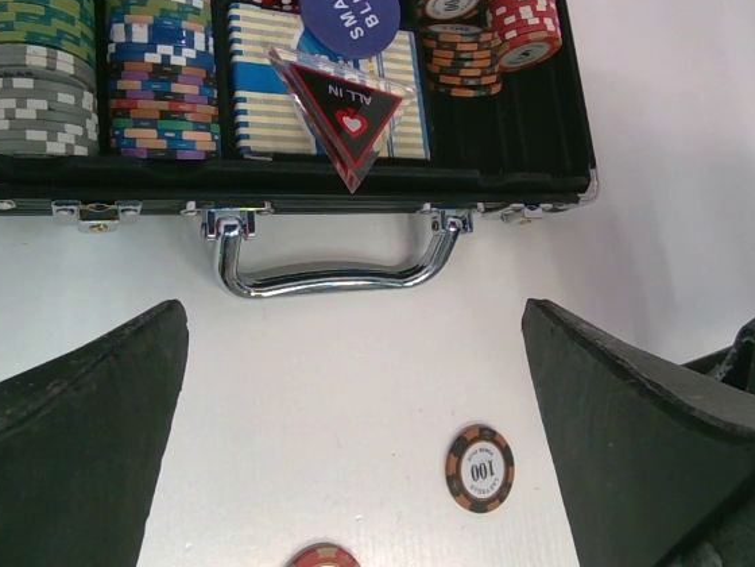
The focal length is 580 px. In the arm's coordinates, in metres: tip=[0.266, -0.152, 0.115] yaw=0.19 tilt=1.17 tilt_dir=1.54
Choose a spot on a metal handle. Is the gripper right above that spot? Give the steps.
Metal handle: at (229, 223)
Spot straight below the gripper: (238, 342)
Error right in the image ≈ -0.014 m
Error up in the image ≈ 0.042 m
Image right, in the arm's axes = (cos(yaw), sin(yaw)) = (cos(0.19), sin(0.19)) = (0.982, 0.189)
Image up, in the arm's axes = (-sin(yaw), cos(yaw)) = (-0.189, 0.982)
Move = error right * image right + error up * image up = -0.014 * (0.982, 0.189) + 0.042 * (-0.189, 0.982) = (-0.022, 0.039) m
Goal = tip + move = (0.266, -0.152) + (-0.022, 0.039) = (0.244, -0.113) m
Distance to move = sqrt((-0.022)^2 + 0.039^2) = 0.045 m
Lined up (within 0.02 m)? 0.045 >= 0.02, so no
